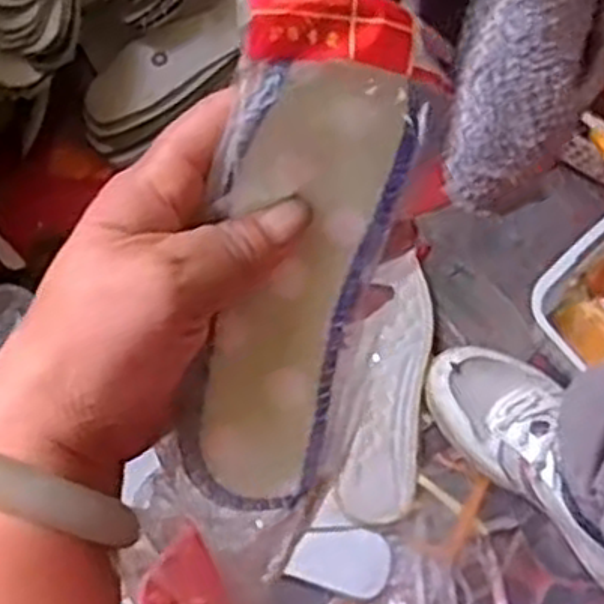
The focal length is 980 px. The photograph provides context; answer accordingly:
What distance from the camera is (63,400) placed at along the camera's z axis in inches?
11.02

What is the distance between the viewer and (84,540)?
0.29 m

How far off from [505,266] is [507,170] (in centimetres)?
57.8

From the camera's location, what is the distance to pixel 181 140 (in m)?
0.30

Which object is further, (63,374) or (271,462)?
(271,462)

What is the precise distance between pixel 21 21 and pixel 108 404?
1.972ft

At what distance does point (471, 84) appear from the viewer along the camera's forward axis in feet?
1.01

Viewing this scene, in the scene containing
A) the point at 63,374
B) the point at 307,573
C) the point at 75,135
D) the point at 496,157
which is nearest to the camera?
the point at 63,374

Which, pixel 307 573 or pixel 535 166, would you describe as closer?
pixel 535 166

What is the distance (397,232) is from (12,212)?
2.081 ft

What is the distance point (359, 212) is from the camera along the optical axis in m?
0.33

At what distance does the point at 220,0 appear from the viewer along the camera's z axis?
0.94m

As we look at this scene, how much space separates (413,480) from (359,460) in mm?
47

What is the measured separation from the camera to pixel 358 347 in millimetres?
334

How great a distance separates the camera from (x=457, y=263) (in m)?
0.90

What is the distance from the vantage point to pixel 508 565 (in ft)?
2.64

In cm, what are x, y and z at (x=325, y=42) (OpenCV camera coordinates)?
(0.7, -7.9, 29.6)

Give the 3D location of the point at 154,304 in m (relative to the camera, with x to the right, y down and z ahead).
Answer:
(-0.042, 0.001, 0.274)

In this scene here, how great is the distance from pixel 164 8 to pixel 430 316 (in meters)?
0.37

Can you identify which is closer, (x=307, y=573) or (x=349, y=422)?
(x=349, y=422)

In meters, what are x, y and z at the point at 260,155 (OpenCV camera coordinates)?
(-0.013, -0.046, 0.302)

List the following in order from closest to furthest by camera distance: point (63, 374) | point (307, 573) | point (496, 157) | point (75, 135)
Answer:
point (63, 374), point (496, 157), point (307, 573), point (75, 135)

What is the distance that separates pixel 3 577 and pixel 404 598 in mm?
556
